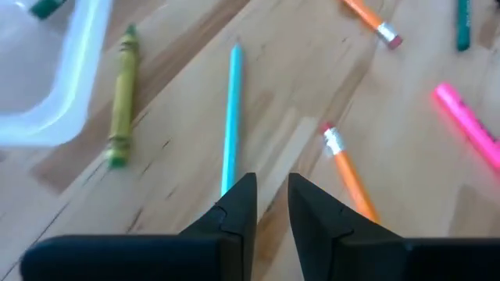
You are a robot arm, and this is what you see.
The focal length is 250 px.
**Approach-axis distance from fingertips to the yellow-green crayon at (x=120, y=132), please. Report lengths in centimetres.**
Close to 3.1 cm.

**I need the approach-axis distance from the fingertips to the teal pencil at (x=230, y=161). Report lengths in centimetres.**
Still 2.8 cm.

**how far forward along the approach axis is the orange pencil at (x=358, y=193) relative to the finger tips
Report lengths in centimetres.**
2.7 cm.

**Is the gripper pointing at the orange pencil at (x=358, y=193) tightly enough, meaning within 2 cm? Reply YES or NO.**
NO

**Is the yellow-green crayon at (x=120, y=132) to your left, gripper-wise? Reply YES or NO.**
YES

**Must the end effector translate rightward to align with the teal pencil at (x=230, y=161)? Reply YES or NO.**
NO

